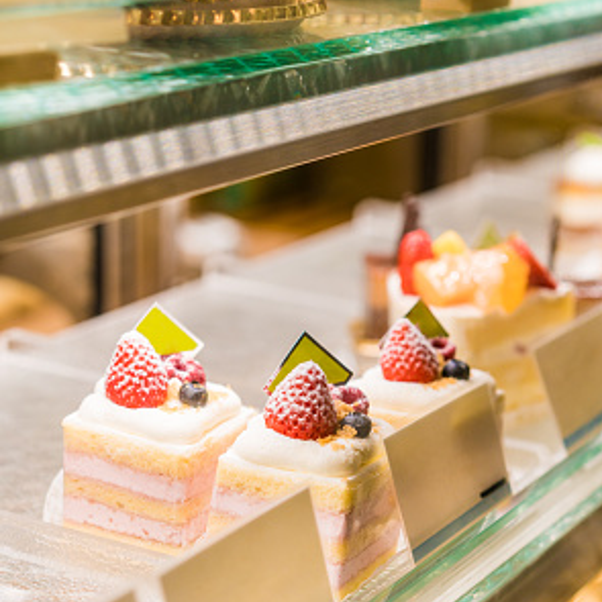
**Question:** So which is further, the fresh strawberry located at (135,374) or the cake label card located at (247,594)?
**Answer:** The fresh strawberry

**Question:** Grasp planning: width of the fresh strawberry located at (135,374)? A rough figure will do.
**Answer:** 1 inch

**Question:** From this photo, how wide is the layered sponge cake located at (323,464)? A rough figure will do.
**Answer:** 3 inches

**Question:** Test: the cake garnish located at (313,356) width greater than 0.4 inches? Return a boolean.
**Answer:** True

